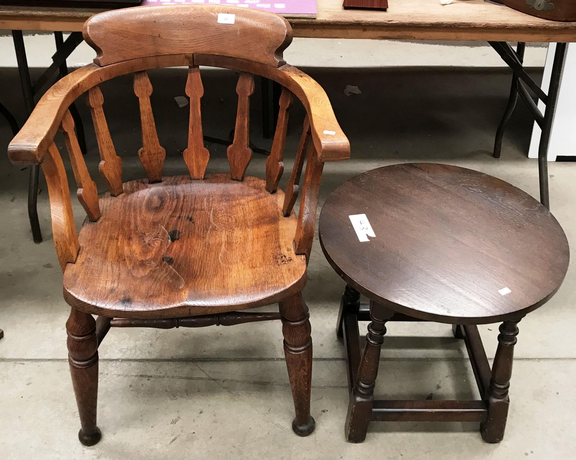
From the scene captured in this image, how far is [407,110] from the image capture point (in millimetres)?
2906

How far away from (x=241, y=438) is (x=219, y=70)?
2459mm

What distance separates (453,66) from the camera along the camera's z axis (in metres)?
3.42

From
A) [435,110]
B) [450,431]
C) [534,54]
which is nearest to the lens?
[450,431]

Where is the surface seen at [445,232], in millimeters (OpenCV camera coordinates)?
(345, 5, 1183)

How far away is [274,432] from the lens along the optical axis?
1.36 meters

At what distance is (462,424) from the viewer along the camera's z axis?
1381 mm

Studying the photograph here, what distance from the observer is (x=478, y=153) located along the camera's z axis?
254 cm

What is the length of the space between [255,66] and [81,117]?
70.0 inches

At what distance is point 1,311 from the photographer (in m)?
1.67

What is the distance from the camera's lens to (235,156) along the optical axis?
136 centimetres

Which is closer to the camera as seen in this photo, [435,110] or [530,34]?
[530,34]

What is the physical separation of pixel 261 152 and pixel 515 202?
4.52 feet

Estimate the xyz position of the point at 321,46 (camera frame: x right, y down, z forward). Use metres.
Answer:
(0.23, -1.25, 3.68)

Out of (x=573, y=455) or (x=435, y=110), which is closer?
(x=573, y=455)

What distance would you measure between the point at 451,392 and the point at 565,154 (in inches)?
59.2

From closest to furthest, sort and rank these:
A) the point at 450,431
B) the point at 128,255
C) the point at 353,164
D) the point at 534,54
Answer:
1. the point at 128,255
2. the point at 450,431
3. the point at 353,164
4. the point at 534,54

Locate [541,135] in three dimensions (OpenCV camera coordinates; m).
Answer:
(0.92, -0.34, 1.95)

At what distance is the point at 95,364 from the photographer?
3.91ft

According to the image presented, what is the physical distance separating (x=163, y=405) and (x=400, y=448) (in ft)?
2.01

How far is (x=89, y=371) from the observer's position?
1187 millimetres

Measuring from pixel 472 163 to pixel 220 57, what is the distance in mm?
1540
